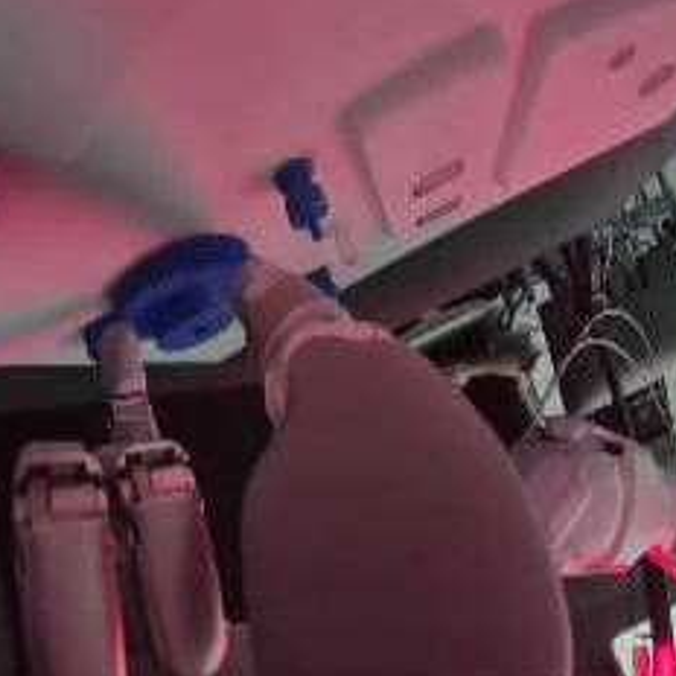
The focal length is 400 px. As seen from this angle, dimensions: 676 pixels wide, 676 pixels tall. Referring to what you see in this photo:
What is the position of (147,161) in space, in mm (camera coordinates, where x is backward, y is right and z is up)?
(-91, -47, 38)

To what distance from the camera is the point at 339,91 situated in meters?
0.106

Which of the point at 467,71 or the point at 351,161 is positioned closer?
the point at 467,71

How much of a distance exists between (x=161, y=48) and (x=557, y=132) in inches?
7.28

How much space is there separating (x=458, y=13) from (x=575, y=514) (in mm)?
257

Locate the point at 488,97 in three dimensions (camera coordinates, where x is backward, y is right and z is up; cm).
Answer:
(-12.7, 5.4, 6.6)

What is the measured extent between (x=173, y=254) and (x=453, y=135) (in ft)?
0.353

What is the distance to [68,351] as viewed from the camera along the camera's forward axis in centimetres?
15.9

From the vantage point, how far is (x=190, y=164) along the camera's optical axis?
0.335 feet

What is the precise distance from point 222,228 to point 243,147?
0.130 ft

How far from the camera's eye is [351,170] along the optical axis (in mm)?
148

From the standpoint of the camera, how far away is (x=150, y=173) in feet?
0.313

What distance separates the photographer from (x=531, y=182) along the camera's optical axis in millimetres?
244

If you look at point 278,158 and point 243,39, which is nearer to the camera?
point 243,39

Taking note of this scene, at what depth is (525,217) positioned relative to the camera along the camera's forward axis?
1.077 feet

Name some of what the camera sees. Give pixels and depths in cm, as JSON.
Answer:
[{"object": "gear", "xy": [170, 289], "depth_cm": 13.5}]

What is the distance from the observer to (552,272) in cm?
77.8

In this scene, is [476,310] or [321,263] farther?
[476,310]
